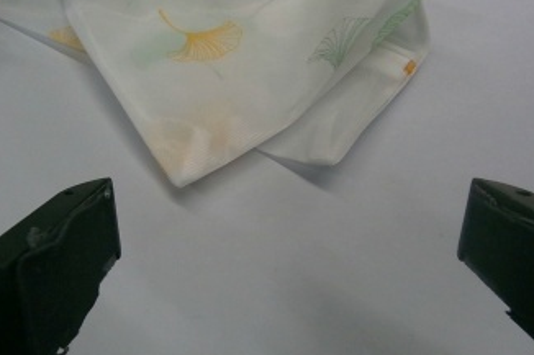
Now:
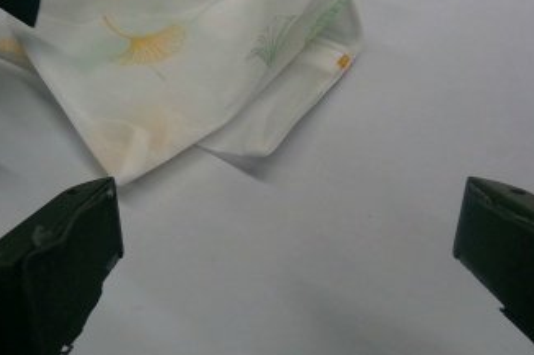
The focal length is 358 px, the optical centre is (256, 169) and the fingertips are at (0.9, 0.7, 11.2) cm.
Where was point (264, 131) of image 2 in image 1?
[329, 138]
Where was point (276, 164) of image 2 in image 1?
[341, 173]
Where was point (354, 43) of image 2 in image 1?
[420, 48]
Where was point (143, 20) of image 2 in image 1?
[199, 15]
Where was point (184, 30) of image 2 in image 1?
[240, 27]
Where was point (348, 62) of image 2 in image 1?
[414, 69]
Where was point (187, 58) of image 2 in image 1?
[245, 56]
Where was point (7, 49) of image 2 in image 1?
[62, 41]
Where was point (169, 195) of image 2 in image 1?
[229, 200]
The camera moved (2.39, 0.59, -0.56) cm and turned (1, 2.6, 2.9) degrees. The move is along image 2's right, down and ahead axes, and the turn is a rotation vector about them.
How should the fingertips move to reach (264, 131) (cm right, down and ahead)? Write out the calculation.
Same point in image 1: (329, 138)
Lens distortion: small
With the camera's turn undone = (329, 138) rotated by (-1, -2.6, -2.9) degrees = (311, 141)
Shift in x = 311 - 264 = 47 px
Pixels from centre = 311 - 256 = 55 px
Depth = (focal length · move right - pixels from centre · move ahead) / shift = (358 · 2.39 - 55 · (-0.56)) / 47 = (855.62 - (-30.8)) / 47 = 886.42 / 47 = 18.9 cm
Right of the camera = (x - centre x) · depth / focal length = (264 - 256) · 18.9 / 358 = 0.4 cm
Down from the camera = (y - centre y) · depth / focal length = (131 - 169) · 18.9 / 358 = -2.0 cm
Offset = (right, down, depth) - fingertips = (0.4, -2.0, 18.9) - (0.9, 0.7, 11.2) = (-0.5, -2.7, 7.7) cm
Would closing now pinch that exact spot? no
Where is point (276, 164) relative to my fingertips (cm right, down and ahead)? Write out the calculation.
Same point in image 1: (341, 173)
Lens distortion: small
With the camera's turn undone = (341, 173) rotated by (-1, -2.6, -2.9) degrees = (324, 175)
Shift in x = 324 - 276 = 48 px
Pixels from centre = 324 - 256 = 68 px
Depth = (focal length · move right - pixels from centre · move ahead) / shift = (358 · 2.39 - 68 · (-0.56)) / 48 = (855.62 - (-38.08)) / 48 = 893.7 / 48 = 18.6 cm
Right of the camera = (x - centre x) · depth / focal length = (276 - 256) · 18.6 / 358 = 1.0 cm
Down from the camera = (y - centre y) · depth / focal length = (164 - 169) · 18.6 / 358 = -0.3 cm
Offset = (right, down, depth) - fingertips = (1.0, -0.3, 18.6) - (0.9, 0.7, 11.2) = (0.1, -1.0, 7.4) cm
Would closing now pinch that exact spot? no
